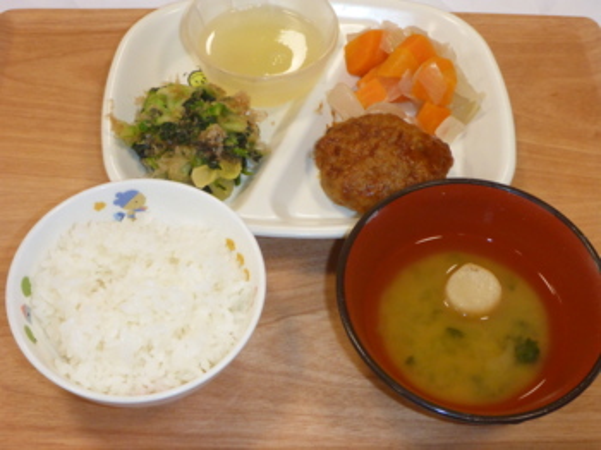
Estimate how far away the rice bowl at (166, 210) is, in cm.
41.0
